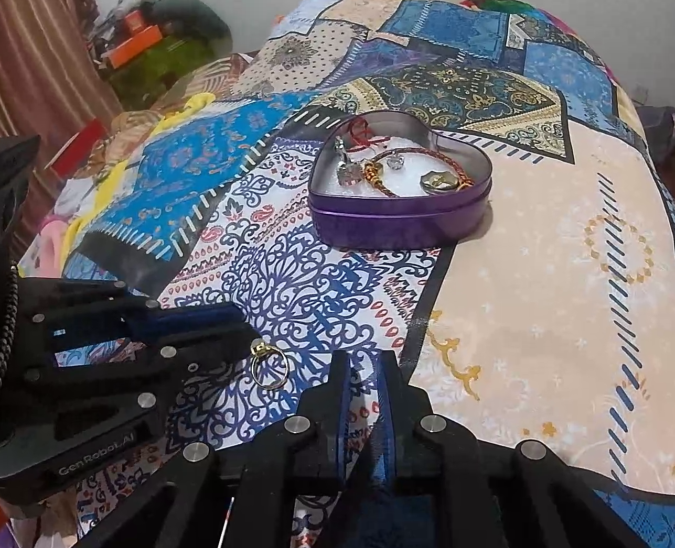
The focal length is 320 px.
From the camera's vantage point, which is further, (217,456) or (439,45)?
(439,45)

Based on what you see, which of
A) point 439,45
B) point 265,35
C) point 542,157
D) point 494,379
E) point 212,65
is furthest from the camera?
point 265,35

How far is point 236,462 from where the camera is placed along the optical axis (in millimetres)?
68

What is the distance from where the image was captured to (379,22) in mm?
534

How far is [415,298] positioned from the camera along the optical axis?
13.7cm

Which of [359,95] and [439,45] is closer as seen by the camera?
[359,95]

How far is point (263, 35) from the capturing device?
1.323 metres

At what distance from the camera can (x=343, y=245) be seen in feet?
0.560

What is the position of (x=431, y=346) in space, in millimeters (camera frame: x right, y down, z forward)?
(37, 29, 123)

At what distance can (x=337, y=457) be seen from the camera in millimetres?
69

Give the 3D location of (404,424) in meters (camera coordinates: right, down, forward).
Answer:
(0.017, 0.039, 0.077)

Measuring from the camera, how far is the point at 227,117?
0.326m

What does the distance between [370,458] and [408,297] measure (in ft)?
0.228

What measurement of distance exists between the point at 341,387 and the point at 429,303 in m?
0.058

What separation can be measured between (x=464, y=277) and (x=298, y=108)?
0.240 m

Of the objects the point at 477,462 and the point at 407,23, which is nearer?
the point at 477,462

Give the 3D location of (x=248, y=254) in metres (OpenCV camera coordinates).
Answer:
(-0.056, -0.012, 0.197)

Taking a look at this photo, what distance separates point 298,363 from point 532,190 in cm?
17.6

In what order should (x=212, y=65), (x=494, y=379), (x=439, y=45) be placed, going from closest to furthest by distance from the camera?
(x=494, y=379)
(x=439, y=45)
(x=212, y=65)

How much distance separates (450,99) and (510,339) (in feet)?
0.736

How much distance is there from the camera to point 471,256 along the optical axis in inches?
6.08

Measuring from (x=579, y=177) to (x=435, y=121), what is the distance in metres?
0.124

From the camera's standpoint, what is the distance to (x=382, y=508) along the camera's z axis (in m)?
0.086
